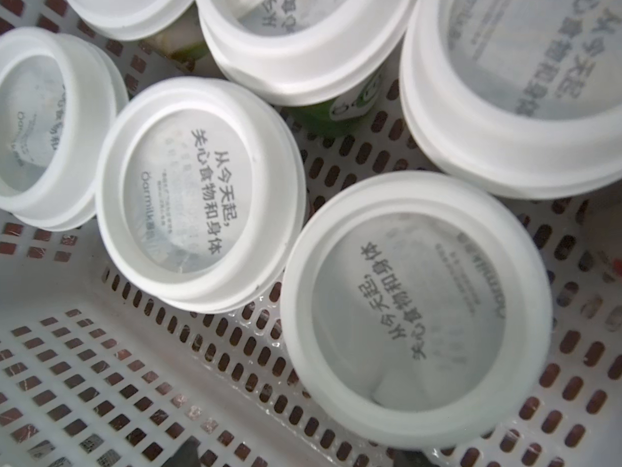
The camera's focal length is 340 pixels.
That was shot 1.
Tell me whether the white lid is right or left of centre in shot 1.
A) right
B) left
A)
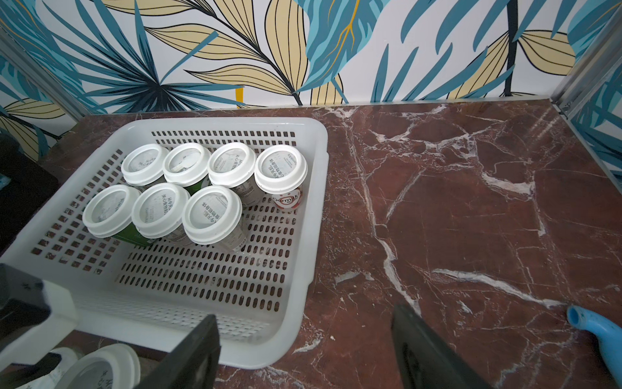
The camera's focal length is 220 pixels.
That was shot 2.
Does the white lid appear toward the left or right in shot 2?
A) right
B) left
B)
